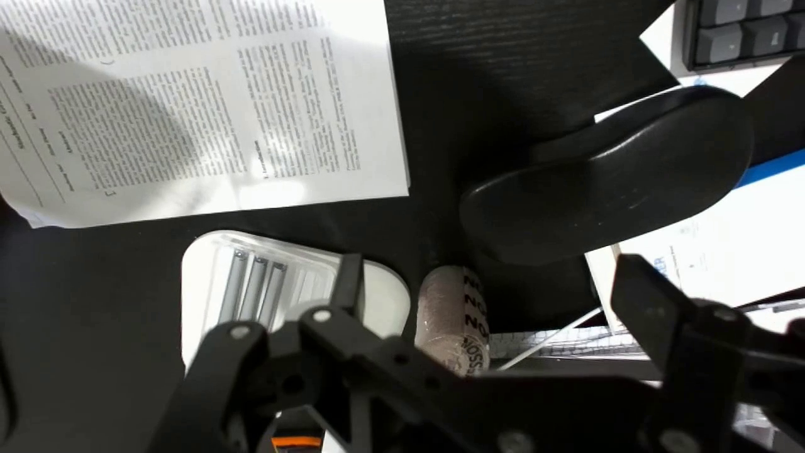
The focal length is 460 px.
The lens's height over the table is 29 cm.
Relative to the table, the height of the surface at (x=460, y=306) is 5 cm.
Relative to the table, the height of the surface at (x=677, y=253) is 3 cm.
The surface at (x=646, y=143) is 4 cm above the table.
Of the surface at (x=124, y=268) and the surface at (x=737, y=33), the surface at (x=124, y=268) is lower.
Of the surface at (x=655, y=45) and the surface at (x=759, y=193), the surface at (x=655, y=45) is lower.
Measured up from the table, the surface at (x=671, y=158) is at 4 cm.
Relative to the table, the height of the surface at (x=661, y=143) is 4 cm.
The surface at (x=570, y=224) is 4 cm above the table.
